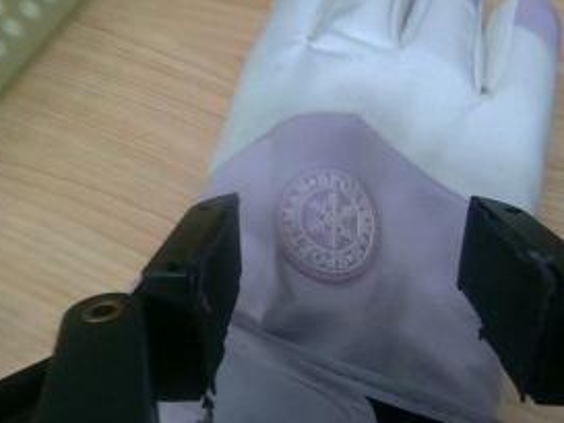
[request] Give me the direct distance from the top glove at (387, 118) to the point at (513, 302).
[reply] I get 7.0 centimetres.
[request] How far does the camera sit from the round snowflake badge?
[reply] Close to 11.6 centimetres.
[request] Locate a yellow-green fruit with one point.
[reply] I can't tell, because I don't see any yellow-green fruit.
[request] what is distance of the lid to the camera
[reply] I don't see the lid anywhere in the frame.
